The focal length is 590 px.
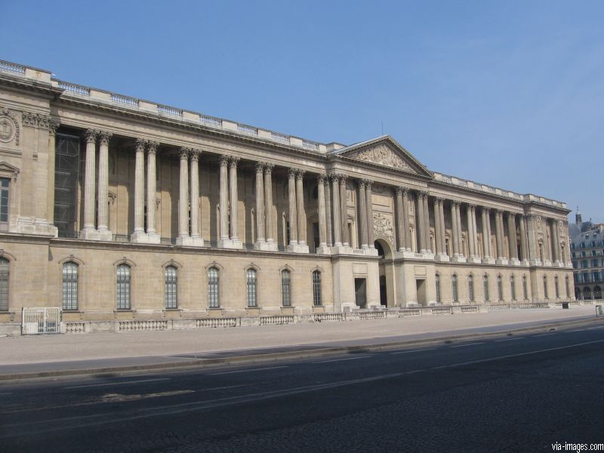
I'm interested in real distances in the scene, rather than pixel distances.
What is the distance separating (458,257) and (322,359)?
5782cm

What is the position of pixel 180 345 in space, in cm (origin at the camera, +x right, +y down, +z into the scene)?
(-513, 501, 2467)

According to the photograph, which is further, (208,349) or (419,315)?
(419,315)

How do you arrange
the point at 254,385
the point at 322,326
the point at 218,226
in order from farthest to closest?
the point at 218,226, the point at 322,326, the point at 254,385

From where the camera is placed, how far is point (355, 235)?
194 ft

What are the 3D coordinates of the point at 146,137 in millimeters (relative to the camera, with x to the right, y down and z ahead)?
(-11887, -6821, 44688)

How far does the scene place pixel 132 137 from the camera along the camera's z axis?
1734 inches

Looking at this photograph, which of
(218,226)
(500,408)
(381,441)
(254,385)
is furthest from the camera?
(218,226)

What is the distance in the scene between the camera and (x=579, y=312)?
2245 inches

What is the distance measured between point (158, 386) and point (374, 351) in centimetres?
1048

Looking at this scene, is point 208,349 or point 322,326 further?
point 322,326

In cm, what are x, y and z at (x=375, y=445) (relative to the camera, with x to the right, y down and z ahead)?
(89, 265, 710)

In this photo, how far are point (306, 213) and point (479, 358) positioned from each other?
42197 millimetres

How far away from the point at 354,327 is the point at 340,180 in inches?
902

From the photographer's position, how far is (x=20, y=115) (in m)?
37.5

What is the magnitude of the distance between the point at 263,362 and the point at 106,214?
27994 mm

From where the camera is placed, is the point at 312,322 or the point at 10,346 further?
the point at 312,322

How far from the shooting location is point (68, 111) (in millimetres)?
40781

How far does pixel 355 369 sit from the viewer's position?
15.3 metres

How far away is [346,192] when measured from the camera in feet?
192

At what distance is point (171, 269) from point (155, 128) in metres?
11.0

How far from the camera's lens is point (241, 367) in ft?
56.2

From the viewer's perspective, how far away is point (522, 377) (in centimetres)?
1279
